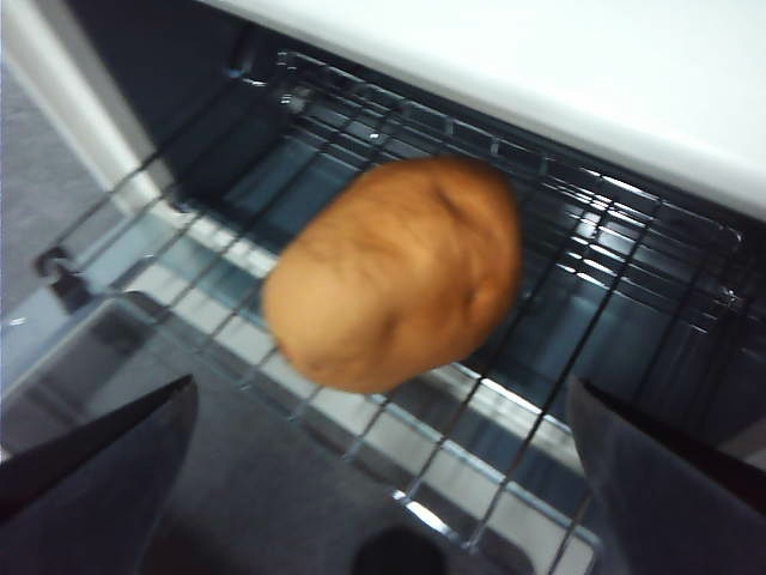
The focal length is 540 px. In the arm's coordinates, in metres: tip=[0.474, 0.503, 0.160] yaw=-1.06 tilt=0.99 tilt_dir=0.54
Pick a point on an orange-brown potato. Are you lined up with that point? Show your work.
Orange-brown potato: pixel (397, 280)
Spot straight below the gripper: (403, 514)
Error right in the image ≈ 0.001 m
Error up in the image ≈ 0.027 m
Image right, in the arm's axes = (cos(yaw), sin(yaw)) = (cos(-1.06), sin(-1.06)) = (0.489, -0.872)
Image up, in the arm's axes = (-sin(yaw), cos(yaw)) = (0.872, 0.489)
Move = error right × image right + error up × image up = 0.001 × (0.489, -0.872) + 0.027 × (0.872, 0.489) = (0.024, 0.012) m
Target = tip + move = (0.474, 0.503) + (0.024, 0.012) = (0.498, 0.515) m
Length of the move = √(0.024² + 0.012²) = 0.027 m
Lined up (within 0.02 m)? 0.027 ≥ 0.02, so no
